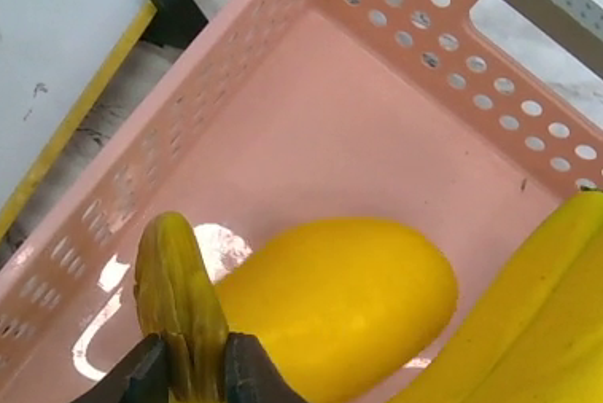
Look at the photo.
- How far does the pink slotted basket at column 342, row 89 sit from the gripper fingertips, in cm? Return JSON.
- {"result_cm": 18.0}
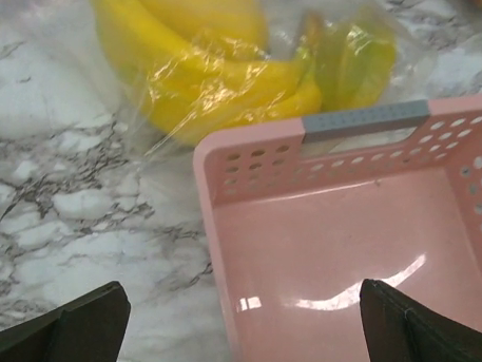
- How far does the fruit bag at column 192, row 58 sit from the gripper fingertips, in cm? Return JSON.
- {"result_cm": 16.5}
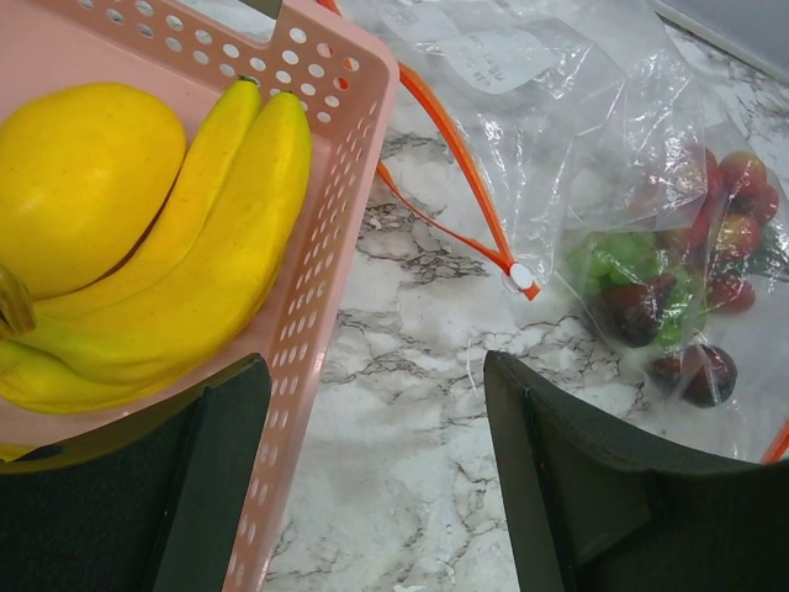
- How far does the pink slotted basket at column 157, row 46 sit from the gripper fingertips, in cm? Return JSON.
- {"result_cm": 23.5}
